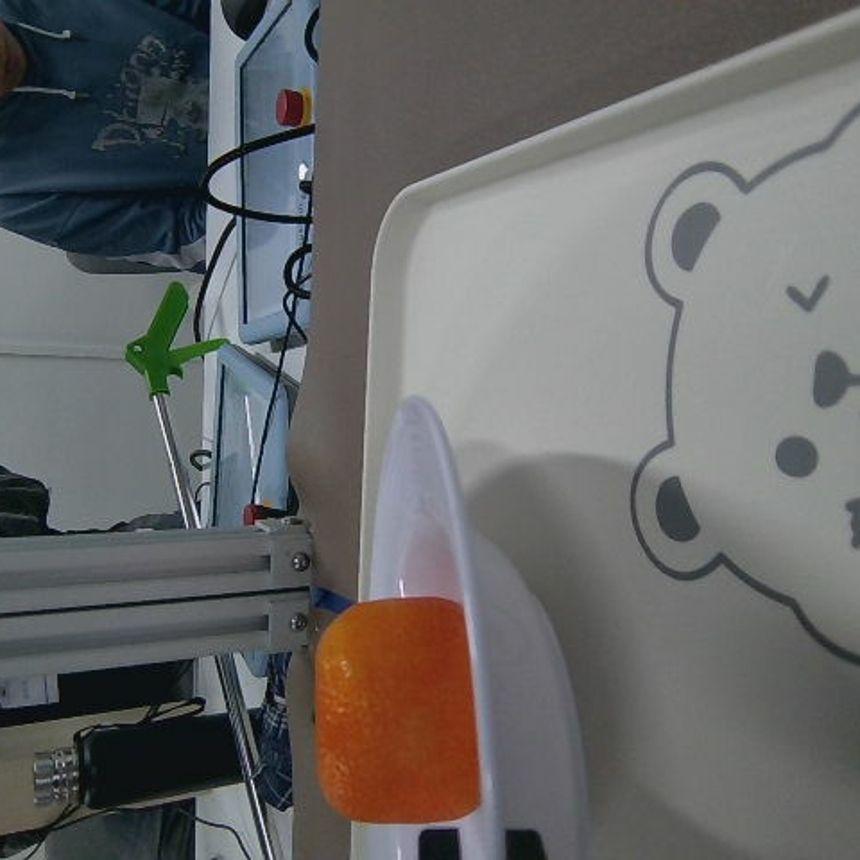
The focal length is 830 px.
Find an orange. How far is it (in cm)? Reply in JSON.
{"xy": [396, 739], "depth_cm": 19.2}
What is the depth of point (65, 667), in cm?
39.2
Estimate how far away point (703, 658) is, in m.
0.203
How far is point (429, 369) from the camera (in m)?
0.332
